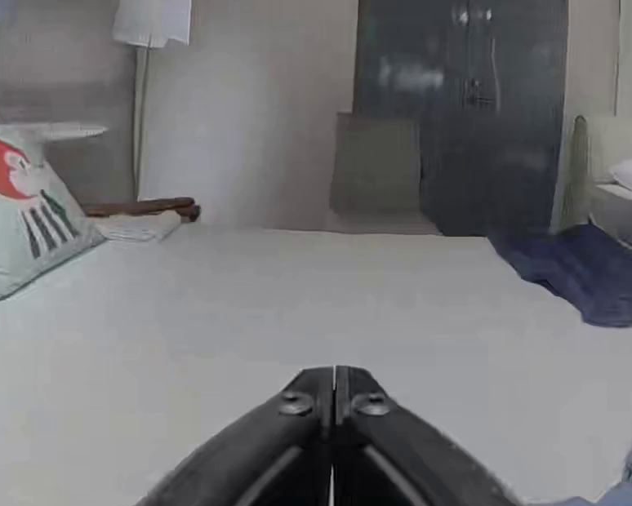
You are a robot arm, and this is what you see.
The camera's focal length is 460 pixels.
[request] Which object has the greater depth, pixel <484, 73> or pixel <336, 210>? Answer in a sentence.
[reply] Between pixel <484, 73> and pixel <336, 210>, the more distant from the lens is pixel <484, 73>.
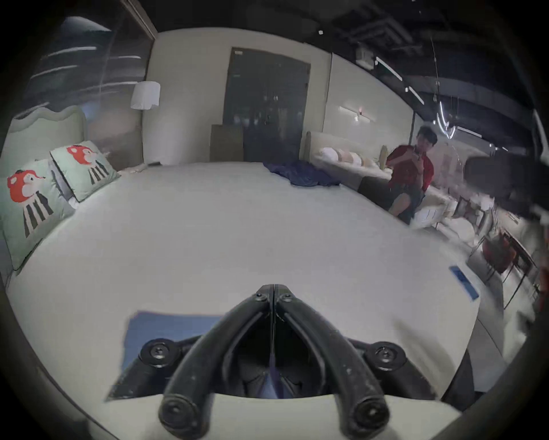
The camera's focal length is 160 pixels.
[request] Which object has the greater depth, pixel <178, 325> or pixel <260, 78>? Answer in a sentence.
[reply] Between pixel <178, 325> and pixel <260, 78>, the more distant from the lens is pixel <260, 78>.
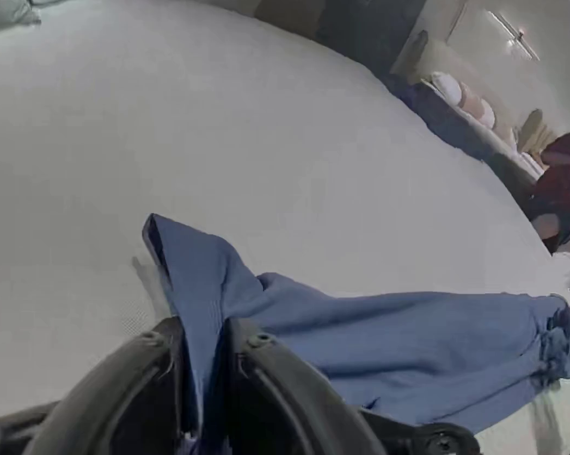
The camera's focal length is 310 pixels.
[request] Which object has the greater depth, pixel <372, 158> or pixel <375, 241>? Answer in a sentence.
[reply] Between pixel <372, 158> and pixel <375, 241>, the more distant from the lens is pixel <372, 158>.
